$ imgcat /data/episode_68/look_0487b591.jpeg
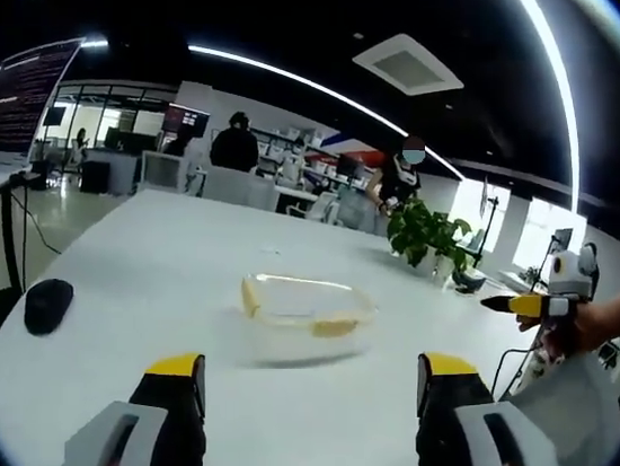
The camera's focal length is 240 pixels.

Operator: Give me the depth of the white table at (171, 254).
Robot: 0.437 m
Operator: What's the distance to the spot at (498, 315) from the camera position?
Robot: 0.645 m
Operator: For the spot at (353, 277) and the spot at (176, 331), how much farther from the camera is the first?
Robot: 0.399 m
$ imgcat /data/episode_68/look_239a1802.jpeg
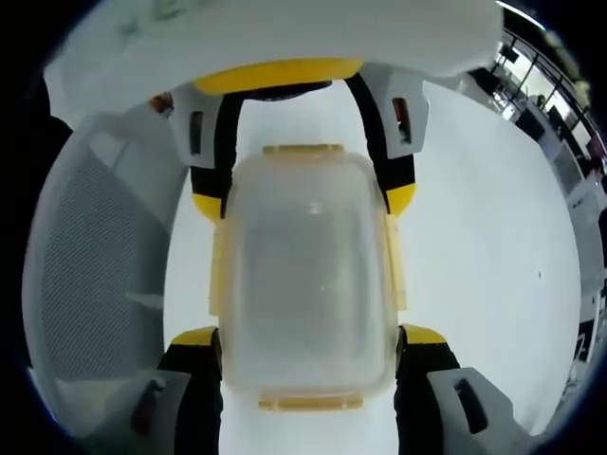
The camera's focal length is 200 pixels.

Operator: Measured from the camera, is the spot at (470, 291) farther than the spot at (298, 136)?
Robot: no
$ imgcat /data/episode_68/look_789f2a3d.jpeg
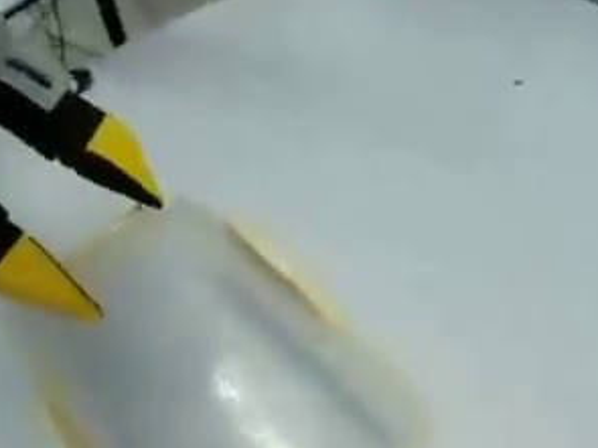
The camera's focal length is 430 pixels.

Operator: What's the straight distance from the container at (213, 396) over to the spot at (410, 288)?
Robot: 0.131 m
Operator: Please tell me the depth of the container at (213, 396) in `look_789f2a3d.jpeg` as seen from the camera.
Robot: 0.216 m
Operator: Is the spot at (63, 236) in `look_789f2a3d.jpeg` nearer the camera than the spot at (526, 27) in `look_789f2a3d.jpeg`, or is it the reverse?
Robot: the spot at (63, 236) in `look_789f2a3d.jpeg`
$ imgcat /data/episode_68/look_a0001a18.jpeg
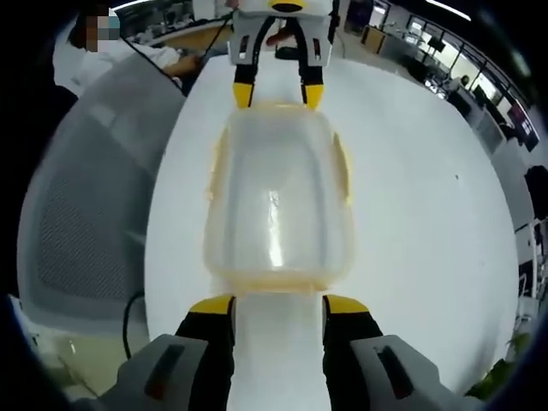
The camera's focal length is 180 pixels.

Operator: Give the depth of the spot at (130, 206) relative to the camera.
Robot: 0.200 m
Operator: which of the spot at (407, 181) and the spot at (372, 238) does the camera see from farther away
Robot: the spot at (407, 181)
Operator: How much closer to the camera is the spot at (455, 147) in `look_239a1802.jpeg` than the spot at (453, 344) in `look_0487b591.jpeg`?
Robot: 0.142 m
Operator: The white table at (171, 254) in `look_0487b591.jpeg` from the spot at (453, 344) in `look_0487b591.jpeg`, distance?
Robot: 0.620 m
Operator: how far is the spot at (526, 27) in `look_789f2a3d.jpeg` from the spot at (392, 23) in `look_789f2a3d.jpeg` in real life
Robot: 0.214 m
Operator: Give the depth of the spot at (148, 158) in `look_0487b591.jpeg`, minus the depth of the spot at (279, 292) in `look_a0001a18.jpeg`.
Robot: 1.534 m
